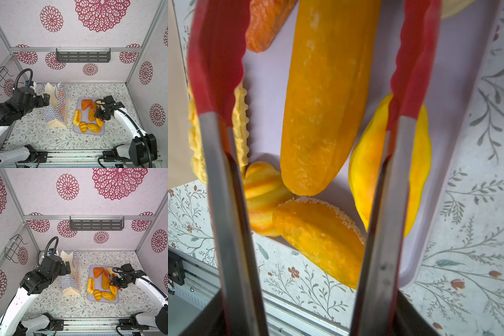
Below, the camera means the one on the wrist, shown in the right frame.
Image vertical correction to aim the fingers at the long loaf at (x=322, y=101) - up
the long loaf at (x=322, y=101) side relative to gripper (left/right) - right
